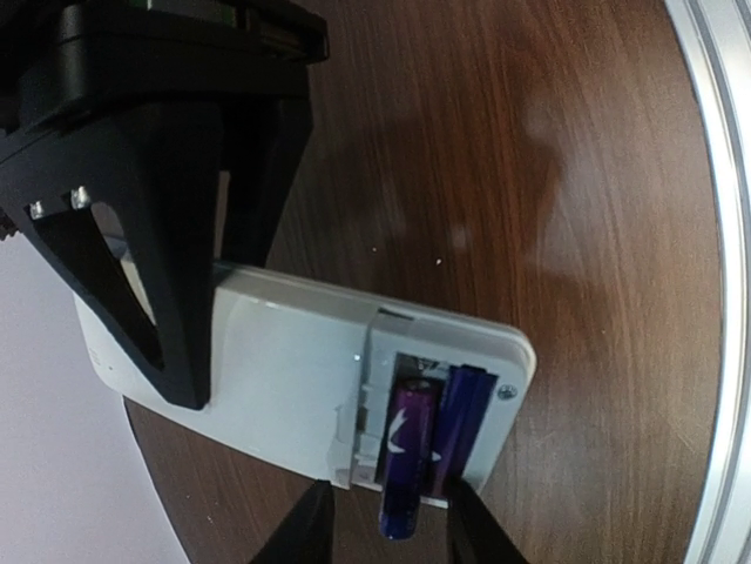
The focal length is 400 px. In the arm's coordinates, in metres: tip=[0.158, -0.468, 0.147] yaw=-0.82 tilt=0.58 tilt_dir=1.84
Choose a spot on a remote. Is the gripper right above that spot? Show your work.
Remote: at (295, 376)
Going straight down, the gripper lands at: (389, 498)
Gap right in the image ≈ -0.018 m
Gap up in the image ≈ 0.035 m
Image right, in the arm's axes = (cos(yaw), sin(yaw)) = (cos(-0.82), sin(-0.82)) = (0.682, -0.731)
Image up, in the arm's axes = (-sin(yaw), cos(yaw)) = (0.731, 0.682)
Move = gap right × image right + gap up × image up = -0.018 × (0.682, -0.731) + 0.035 × (0.731, 0.682) = (0.013, 0.037) m
Goal = tip + move = (0.158, -0.468) + (0.013, 0.037) = (0.171, -0.431) m
Length of the move = √(0.013² + 0.037²) = 0.039 m
Lined up (within 0.02 m)? 0.039 ≥ 0.02, so no
